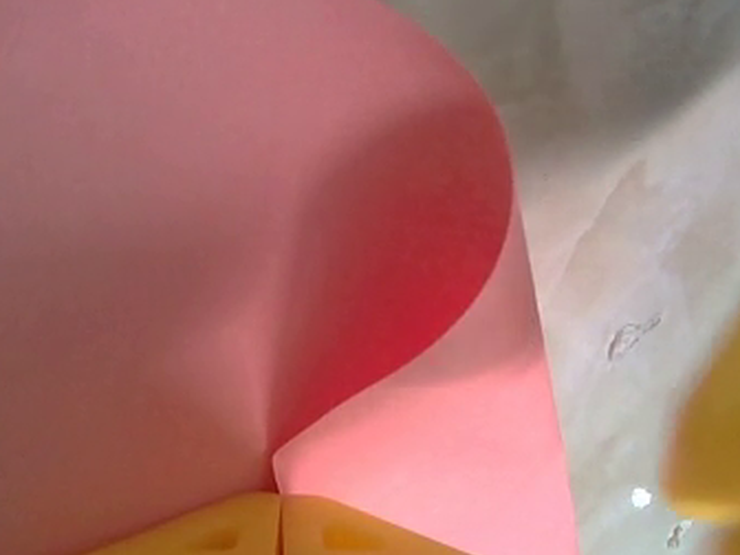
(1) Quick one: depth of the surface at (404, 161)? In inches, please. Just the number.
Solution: 3.4
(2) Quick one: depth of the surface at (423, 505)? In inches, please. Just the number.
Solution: 4.5
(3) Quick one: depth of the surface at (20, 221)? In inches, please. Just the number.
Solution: 2.4
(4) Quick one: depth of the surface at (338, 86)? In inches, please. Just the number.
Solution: 3.0
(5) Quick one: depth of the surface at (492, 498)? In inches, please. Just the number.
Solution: 5.0
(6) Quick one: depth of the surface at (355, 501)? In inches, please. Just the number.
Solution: 4.0
